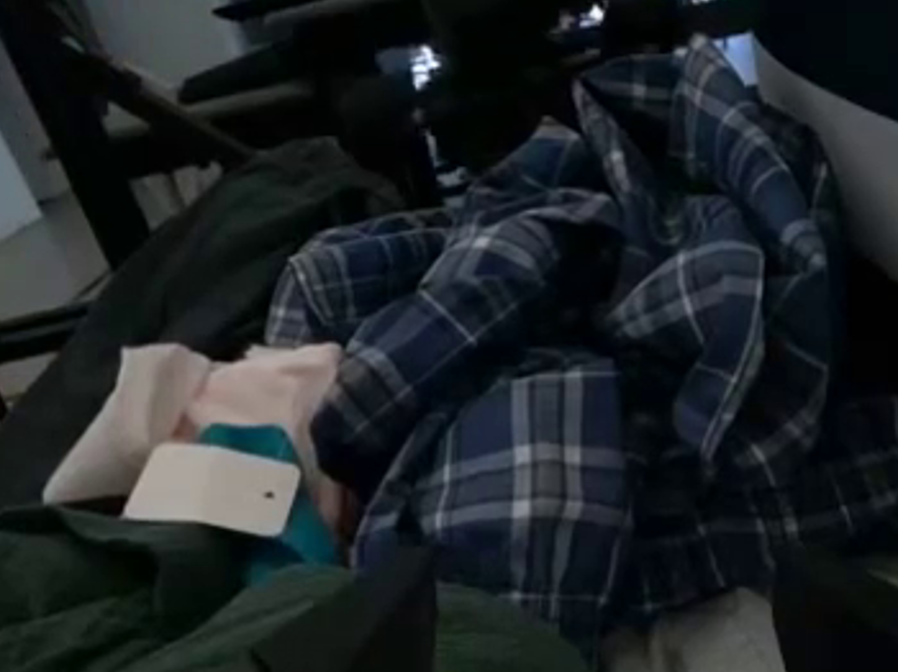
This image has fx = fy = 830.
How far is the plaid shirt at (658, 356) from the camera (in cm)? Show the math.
Real size ≈ 17.0 cm
Opposite edges: (362, 492), (833, 276)
Apparent size = √((833 - 362)² + (492 - 276)²) = 518 px
Depth = focal length · real size / apparent size = 830 · 17.0 / 518 = 27.2 cm
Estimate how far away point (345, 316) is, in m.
0.43
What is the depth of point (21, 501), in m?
0.49
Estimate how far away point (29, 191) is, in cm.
438.1
